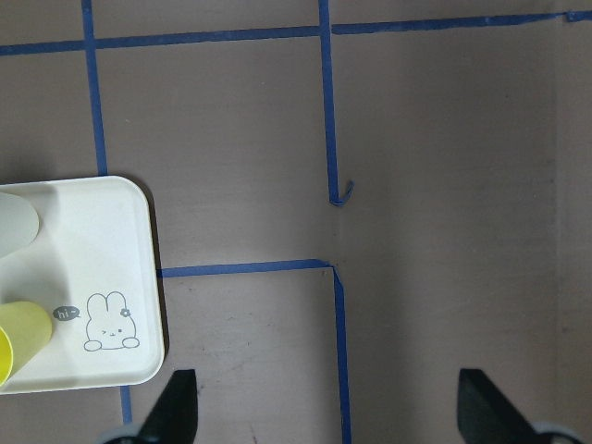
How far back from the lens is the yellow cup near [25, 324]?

approx. 413 mm

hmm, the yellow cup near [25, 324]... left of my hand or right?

left

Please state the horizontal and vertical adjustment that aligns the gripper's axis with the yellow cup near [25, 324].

left: 278 mm, down: 68 mm

